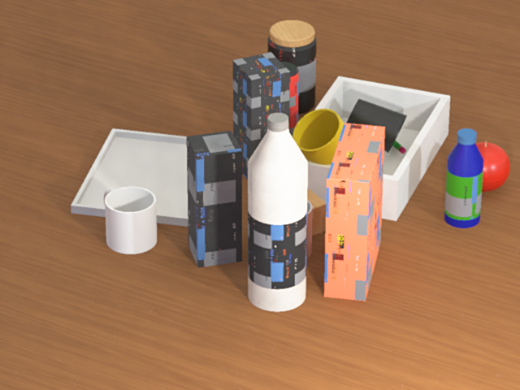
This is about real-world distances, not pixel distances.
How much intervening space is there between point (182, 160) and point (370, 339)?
59.4cm

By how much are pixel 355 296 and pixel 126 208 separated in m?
0.413

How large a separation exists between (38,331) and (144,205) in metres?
0.323

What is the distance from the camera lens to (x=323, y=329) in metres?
3.301

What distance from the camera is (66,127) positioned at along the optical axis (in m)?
3.817

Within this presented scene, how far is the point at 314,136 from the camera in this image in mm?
3621

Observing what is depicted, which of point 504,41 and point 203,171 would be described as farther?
point 504,41

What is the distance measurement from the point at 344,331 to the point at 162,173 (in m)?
0.538

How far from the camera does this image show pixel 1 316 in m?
3.328

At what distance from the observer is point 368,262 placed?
10.995ft

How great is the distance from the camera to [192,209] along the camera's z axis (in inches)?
134.63

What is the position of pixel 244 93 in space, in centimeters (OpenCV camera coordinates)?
(-2.4, -16.4, 359.4)

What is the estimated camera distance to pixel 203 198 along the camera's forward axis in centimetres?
337.9

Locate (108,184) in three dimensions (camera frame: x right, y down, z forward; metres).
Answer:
(-0.250, -0.017, 3.649)

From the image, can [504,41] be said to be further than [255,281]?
Yes

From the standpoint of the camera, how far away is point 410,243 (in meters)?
3.504
